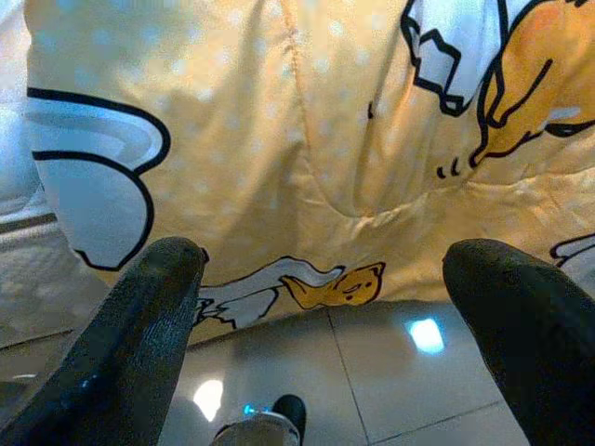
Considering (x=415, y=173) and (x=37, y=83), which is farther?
(x=415, y=173)

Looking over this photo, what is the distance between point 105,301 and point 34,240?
29.5 centimetres

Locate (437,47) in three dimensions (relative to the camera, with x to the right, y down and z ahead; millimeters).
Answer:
(103, -127, 271)

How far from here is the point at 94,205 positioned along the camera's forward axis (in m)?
0.275

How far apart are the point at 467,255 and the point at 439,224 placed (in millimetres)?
327

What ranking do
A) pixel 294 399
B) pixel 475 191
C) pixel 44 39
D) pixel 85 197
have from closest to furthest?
pixel 44 39 < pixel 85 197 < pixel 475 191 < pixel 294 399

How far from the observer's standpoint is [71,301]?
40.0 centimetres

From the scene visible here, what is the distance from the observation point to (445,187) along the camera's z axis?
357mm

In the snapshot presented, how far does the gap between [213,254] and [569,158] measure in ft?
1.074

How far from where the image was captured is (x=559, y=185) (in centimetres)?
35.0

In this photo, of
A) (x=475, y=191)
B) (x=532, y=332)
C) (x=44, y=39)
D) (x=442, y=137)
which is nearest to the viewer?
(x=532, y=332)

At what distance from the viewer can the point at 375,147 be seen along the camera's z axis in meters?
0.301

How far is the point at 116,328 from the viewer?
0.061m

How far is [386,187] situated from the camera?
32.9cm

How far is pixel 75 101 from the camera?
0.780 feet

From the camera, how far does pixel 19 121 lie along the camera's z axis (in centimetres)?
25.1

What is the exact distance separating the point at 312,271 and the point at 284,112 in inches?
7.49

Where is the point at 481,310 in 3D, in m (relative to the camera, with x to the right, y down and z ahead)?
(0.043, 0.021, 0.087)

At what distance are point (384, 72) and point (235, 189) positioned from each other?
5.47 inches

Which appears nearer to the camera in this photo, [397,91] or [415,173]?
[397,91]

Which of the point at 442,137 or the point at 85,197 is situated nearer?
the point at 85,197

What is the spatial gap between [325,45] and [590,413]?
0.250 metres

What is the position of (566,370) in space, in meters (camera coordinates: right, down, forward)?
(0.045, 0.024, 0.062)
